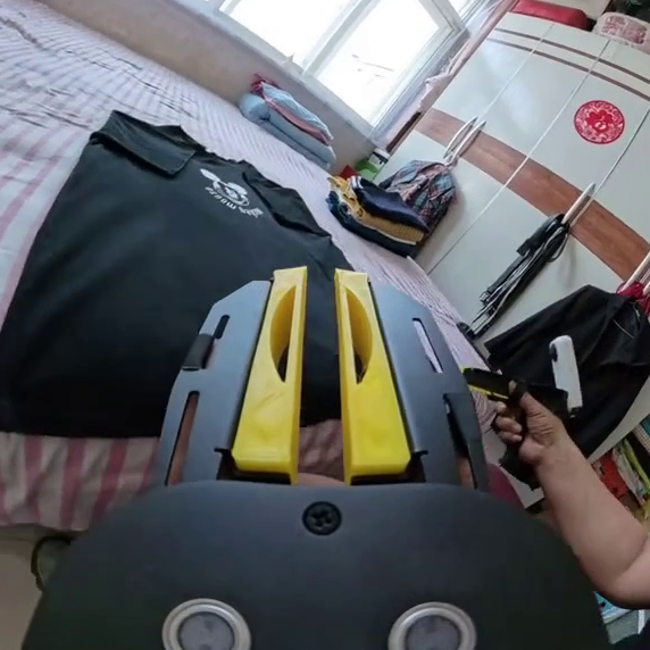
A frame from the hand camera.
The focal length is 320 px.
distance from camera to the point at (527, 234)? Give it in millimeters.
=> 1356 millimeters or so.
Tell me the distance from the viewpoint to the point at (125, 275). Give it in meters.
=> The point at (125, 275) sits about 0.248 meters away.
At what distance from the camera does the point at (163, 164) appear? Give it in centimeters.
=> It's about 43.4 centimeters away.
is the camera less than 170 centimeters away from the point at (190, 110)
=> yes
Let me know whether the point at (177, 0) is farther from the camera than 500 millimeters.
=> yes
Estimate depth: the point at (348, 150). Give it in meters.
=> Depth: 2.115 meters.
